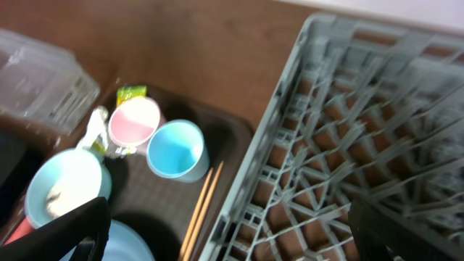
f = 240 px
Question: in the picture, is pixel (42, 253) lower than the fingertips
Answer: Yes

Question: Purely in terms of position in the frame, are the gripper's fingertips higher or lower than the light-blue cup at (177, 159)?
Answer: Lower

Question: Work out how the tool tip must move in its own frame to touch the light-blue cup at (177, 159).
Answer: Left: 8.2 cm, then down: 12.4 cm, then forward: 24.2 cm

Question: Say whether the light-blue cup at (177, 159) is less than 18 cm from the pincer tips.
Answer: No

